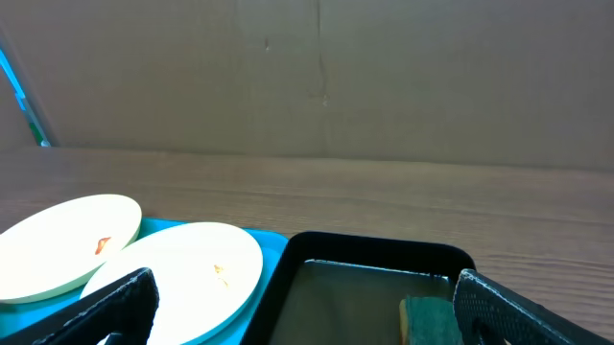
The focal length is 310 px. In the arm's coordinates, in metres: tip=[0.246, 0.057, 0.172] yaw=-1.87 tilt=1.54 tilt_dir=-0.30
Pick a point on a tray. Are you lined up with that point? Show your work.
Tray: at (20, 315)
Spot straight below the gripper: below the image
Error right in the image ≈ -0.310 m
Error up in the image ≈ 0.152 m
Image right, in the arm's axes = (cos(yaw), sin(yaw)) = (cos(-1.87), sin(-1.87)) = (-0.295, -0.956)
Image up, in the arm's axes = (-sin(yaw), cos(yaw)) = (0.956, -0.295)
Move = error right * image right + error up * image up = -0.310 * (-0.295, -0.956) + 0.152 * (0.956, -0.295) = (0.237, 0.252) m
New position = tip + move = (0.246, 0.057) + (0.237, 0.252) = (0.483, 0.309) m
Length of the move = sqrt(0.237^2 + 0.252^2) = 0.346 m
Lined up (within 0.02 m)? 0.346 >= 0.02, so no
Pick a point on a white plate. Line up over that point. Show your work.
White plate: at (193, 249)
Spot straight below the gripper: below the image
Error right in the image ≈ -0.152 m
Error up in the image ≈ 0.234 m
Image right, in the arm's axes = (cos(yaw), sin(yaw)) = (cos(-1.87), sin(-1.87)) = (-0.295, -0.956)
Image up, in the arm's axes = (-sin(yaw), cos(yaw)) = (0.956, -0.295)
Move = error right * image right + error up * image up = -0.152 * (-0.295, -0.956) + 0.234 * (0.956, -0.295) = (0.269, 0.076) m
New position = tip + move = (0.246, 0.057) + (0.269, 0.076) = (0.515, 0.133) m
Length of the move = sqrt(0.269^2 + 0.076^2) = 0.280 m
Already lined up (within 0.02 m)? 0.280 >= 0.02, so no
